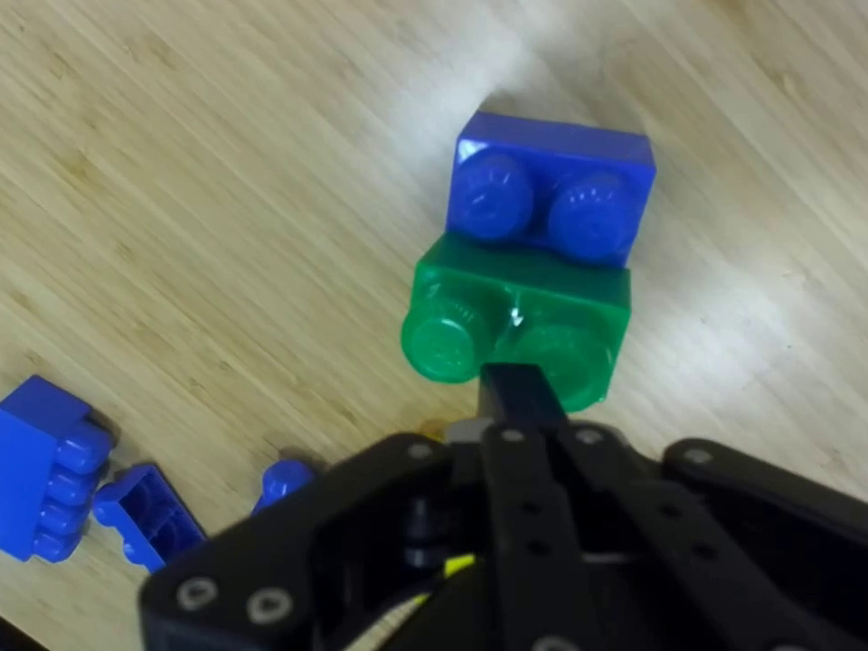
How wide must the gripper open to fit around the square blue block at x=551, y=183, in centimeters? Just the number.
6.0
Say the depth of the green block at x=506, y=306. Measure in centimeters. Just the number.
19.7
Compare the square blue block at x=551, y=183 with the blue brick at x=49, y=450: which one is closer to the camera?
square blue block
